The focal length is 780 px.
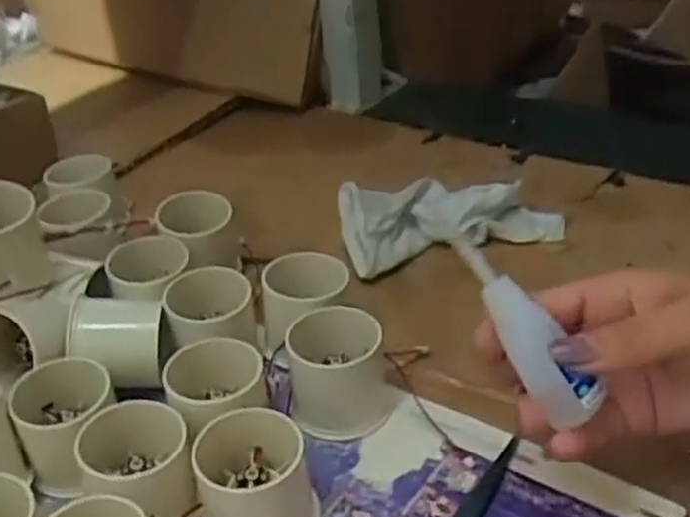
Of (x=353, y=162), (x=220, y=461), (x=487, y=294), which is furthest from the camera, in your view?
(x=353, y=162)

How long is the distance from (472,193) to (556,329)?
24.2 centimetres

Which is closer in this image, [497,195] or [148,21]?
[497,195]

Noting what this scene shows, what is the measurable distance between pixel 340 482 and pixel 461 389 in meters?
0.09

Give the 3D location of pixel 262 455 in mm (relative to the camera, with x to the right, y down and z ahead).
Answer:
(-41, 98, 378)

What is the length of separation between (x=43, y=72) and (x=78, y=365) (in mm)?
645

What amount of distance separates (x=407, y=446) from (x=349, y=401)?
0.04m

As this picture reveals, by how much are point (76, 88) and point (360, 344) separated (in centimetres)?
65.9

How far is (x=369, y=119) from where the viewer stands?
72.8 cm

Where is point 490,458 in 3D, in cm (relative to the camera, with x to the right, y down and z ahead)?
(7.4, 10.1, 39.3)

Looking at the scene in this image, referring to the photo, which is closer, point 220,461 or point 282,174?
point 220,461

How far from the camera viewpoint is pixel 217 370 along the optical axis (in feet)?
1.36

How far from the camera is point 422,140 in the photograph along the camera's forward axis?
0.70 m

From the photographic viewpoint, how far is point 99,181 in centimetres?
56.3

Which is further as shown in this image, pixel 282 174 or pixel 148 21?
pixel 148 21

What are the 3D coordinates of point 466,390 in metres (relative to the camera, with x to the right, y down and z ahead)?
(0.067, 0.074, 0.436)

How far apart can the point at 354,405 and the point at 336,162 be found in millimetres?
331

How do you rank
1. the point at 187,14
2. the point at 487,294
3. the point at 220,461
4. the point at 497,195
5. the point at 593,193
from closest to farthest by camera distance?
1. the point at 487,294
2. the point at 220,461
3. the point at 497,195
4. the point at 593,193
5. the point at 187,14

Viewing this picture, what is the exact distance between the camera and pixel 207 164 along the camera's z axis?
0.71 meters

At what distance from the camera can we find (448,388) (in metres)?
0.44

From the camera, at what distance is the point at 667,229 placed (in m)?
0.56

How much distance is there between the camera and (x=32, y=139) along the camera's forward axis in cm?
62.2

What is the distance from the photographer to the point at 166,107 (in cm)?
83.0
